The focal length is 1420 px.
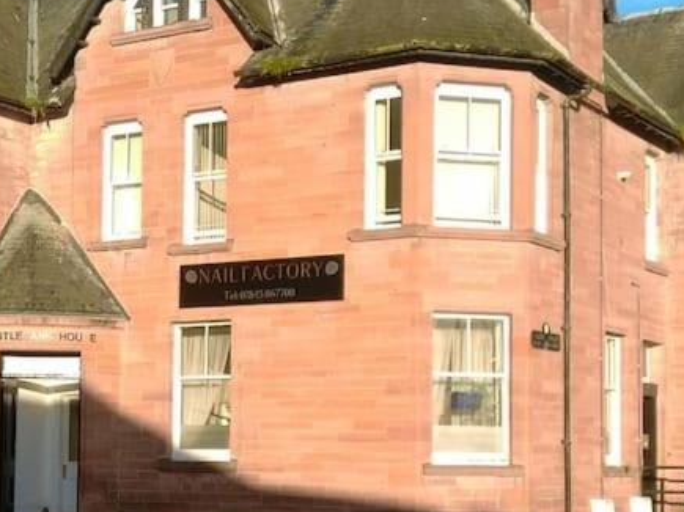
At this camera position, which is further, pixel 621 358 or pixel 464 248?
pixel 621 358

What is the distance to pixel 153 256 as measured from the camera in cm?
2452

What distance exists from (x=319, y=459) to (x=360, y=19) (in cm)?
714

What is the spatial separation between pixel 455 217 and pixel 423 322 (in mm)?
1806

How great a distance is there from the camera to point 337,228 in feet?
74.7

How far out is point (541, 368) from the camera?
2241cm

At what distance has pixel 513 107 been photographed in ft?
74.1

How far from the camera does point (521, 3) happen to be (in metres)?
25.5

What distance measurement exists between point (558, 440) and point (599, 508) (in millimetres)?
1491

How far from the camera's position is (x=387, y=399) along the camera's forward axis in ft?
71.6

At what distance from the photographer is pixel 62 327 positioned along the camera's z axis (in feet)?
79.5

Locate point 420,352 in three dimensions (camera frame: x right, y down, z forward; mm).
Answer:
(1202, 1480, 21667)

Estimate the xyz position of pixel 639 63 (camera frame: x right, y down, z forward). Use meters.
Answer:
(6.40, -4.13, 31.10)

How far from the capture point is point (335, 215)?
74.9 feet

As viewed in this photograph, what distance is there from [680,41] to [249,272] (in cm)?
1257

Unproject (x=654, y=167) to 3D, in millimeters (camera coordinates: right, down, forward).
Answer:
(6274, -1767, 28796)

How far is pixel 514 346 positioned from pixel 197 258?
5695 millimetres

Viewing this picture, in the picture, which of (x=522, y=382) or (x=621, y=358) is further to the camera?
(x=621, y=358)

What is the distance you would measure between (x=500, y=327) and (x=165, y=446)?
20.0 feet

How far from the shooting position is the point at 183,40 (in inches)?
975
